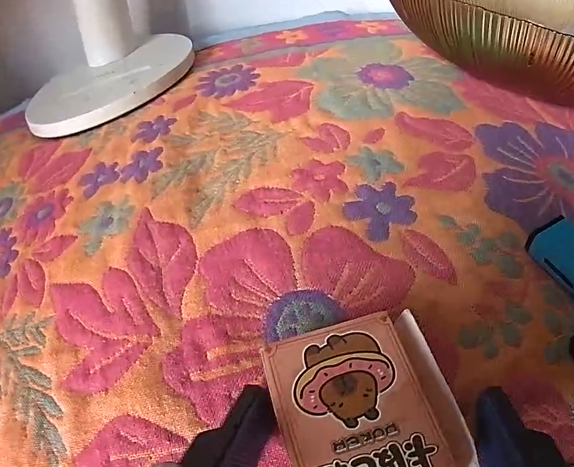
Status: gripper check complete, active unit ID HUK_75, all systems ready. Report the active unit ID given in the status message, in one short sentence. The active unit ID is HUK_75.
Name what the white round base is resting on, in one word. Cloth
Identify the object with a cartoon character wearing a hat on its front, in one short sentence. It is a small brownish-pink box.
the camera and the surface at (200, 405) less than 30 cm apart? yes
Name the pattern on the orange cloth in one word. Floral
